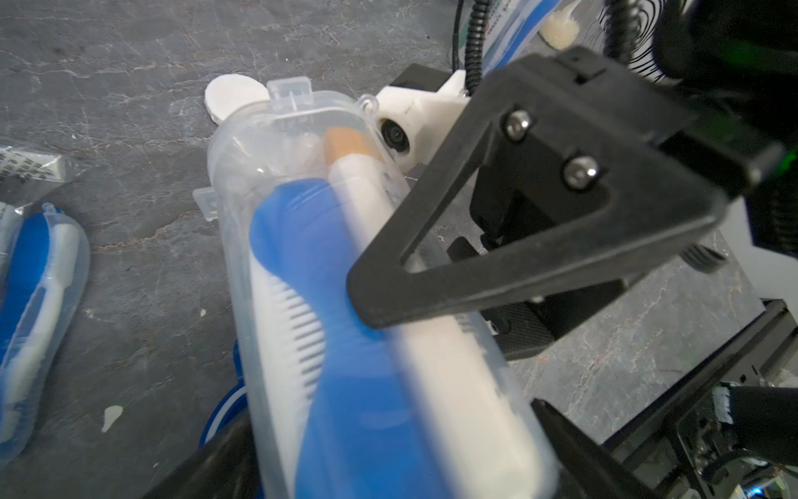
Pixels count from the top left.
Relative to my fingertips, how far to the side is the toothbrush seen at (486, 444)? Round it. Close to 2 centimeters to the right.
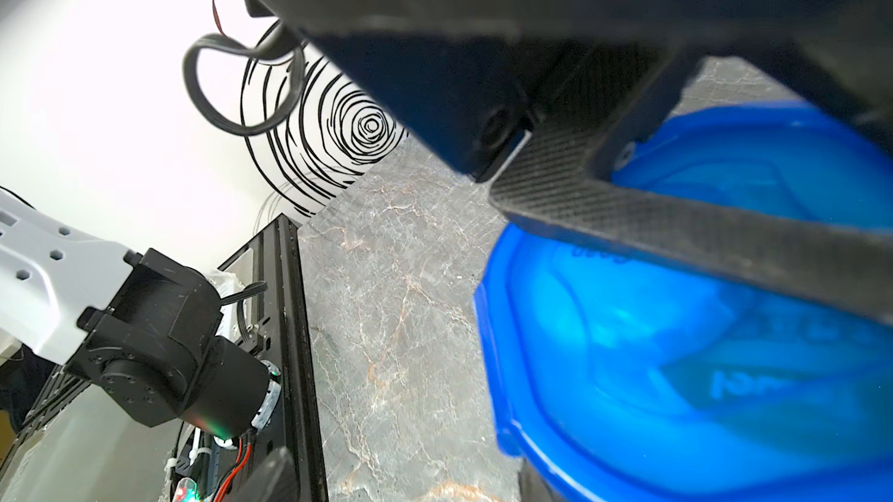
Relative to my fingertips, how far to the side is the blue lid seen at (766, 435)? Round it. Close to 5 centimeters to the right.
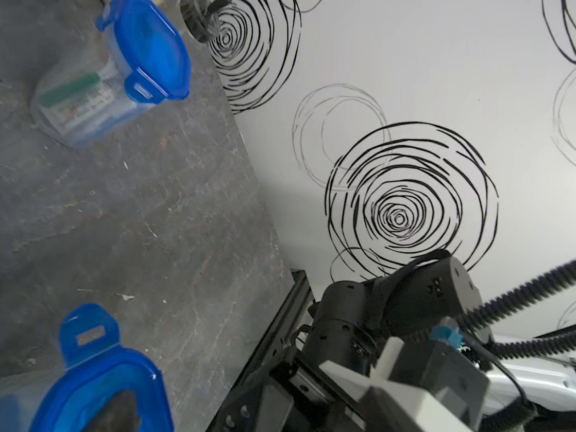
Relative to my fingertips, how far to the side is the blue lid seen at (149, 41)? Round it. Close to 8 centimeters to the left.
